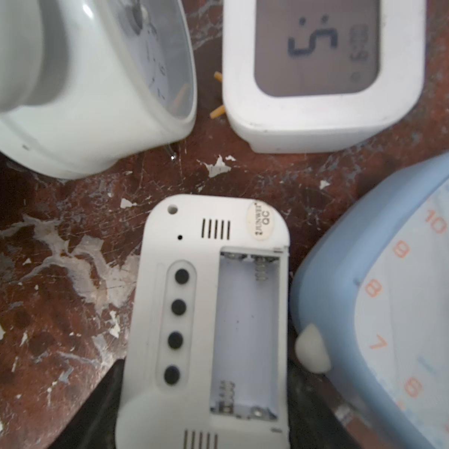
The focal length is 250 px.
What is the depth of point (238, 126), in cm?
9.3
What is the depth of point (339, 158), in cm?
12.2
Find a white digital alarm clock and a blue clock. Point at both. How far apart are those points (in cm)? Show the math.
White digital alarm clock: pixel (211, 295), depth ≈ 8.7 cm
Blue clock: pixel (432, 311), depth ≈ 8.5 cm
Difference in the image plane ≈ 7.4 cm
Depth difference = 8.7 - 8.5 = 0.2 cm
Distance = sqrt(difference in the image plane^2 + depth difference^2) = sqrt(7.4^2 + 0.2^2) = 7.4 cm
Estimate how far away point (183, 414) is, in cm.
7.7
